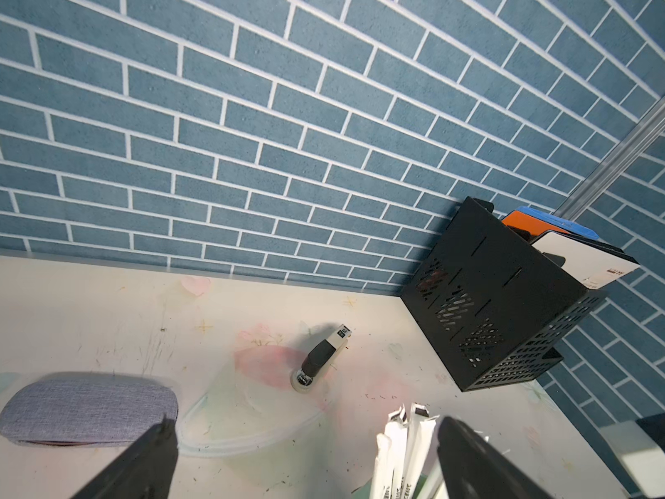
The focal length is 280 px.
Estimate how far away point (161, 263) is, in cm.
53.5
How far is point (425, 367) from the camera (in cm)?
58.1
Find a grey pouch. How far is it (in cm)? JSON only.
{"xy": [70, 409], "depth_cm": 29.7}
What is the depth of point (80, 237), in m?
0.474
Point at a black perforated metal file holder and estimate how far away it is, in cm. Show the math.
Location: (493, 302)
Endpoints: (448, 371), (534, 249)
Apparent span = √((534 - 448)² + (371 - 249)²) = 149 px
Real span ≈ 27.0 cm
Depth = focal length × real span / apparent span = 280 × 27.0 / 149 = 50.7 cm
